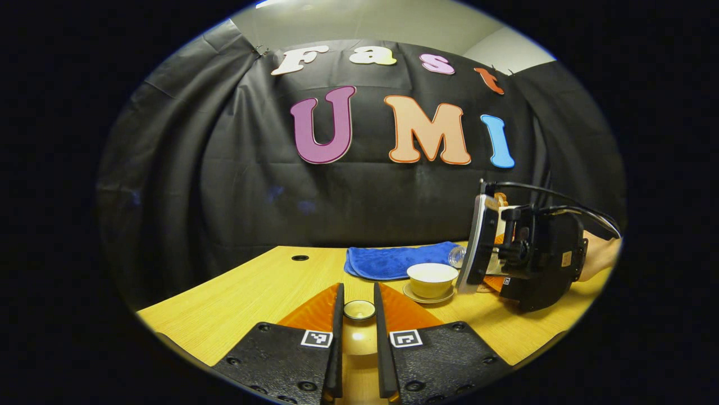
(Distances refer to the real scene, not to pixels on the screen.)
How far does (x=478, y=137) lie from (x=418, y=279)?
0.702 metres

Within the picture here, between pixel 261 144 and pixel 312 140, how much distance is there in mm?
220

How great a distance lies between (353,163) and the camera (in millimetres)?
607

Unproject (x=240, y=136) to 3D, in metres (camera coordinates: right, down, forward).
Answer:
(-0.471, -0.318, 0.554)

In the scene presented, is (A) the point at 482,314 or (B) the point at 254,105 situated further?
(B) the point at 254,105

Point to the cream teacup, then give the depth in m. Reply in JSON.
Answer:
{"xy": [432, 277], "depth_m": 0.243}

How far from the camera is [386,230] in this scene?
633 millimetres

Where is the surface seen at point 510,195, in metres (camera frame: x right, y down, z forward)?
(0.651, -0.054, 0.563)

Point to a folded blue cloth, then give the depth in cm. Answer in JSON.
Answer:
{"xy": [393, 261], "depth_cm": 40.0}

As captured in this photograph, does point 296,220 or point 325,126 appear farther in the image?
point 296,220

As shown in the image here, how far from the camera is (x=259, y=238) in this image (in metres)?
0.618

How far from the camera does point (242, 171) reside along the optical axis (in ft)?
1.891

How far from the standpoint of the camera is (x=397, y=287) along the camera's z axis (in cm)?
30.8

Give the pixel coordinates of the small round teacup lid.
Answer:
[359,310]

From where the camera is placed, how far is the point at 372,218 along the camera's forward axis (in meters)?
0.630

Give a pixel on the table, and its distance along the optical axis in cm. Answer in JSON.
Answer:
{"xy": [236, 298], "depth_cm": 21.8}

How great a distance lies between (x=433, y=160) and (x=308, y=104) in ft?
1.733

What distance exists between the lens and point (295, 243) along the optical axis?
25.43 inches

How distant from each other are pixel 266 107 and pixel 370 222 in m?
0.713

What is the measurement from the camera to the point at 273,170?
0.622 metres

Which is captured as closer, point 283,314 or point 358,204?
point 283,314
